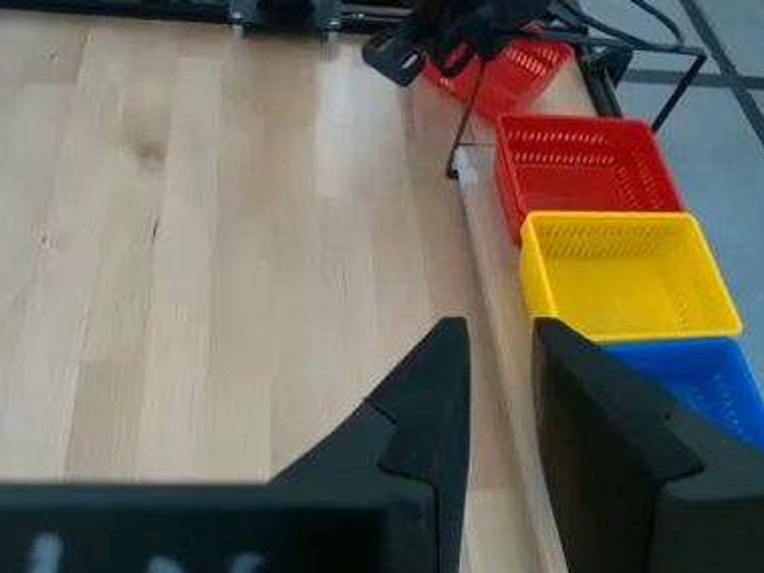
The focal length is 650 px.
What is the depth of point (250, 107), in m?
0.686
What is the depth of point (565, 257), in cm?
55.8
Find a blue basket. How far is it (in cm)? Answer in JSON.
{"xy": [698, 368], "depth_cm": 50.0}
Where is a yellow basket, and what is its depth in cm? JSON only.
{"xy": [621, 277], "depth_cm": 57.2}
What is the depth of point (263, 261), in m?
0.585
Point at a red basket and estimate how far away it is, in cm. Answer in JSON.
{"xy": [577, 164], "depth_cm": 63.5}
